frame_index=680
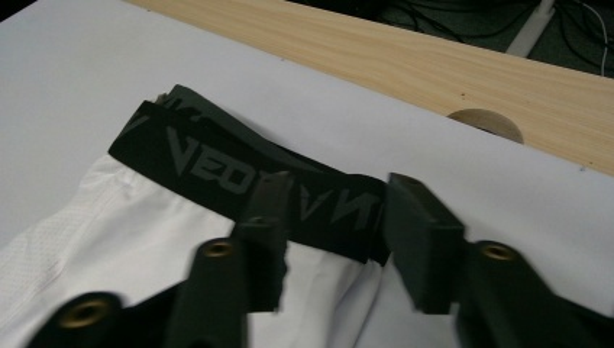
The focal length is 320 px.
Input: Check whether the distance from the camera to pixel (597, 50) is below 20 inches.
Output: No
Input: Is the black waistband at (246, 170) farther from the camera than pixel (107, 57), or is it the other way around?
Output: pixel (107, 57)
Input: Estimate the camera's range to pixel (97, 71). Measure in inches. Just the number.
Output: 11.4
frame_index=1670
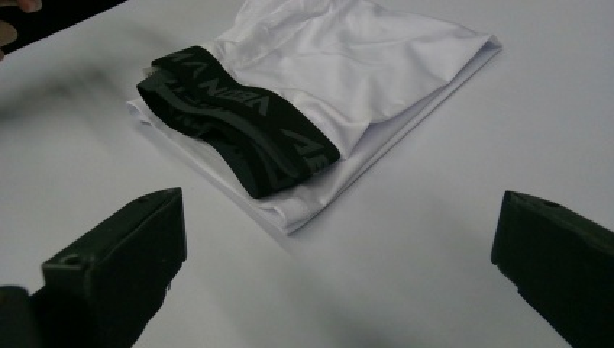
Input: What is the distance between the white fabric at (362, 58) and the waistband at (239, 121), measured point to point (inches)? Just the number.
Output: 5.0
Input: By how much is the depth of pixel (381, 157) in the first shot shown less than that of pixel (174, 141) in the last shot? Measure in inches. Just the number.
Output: 2.1
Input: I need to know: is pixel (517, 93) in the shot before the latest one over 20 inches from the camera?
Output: No
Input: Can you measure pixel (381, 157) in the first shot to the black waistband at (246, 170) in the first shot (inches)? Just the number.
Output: 2.9
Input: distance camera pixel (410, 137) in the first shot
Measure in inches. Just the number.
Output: 7.1
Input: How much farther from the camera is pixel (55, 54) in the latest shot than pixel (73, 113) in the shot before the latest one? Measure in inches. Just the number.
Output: 5.4
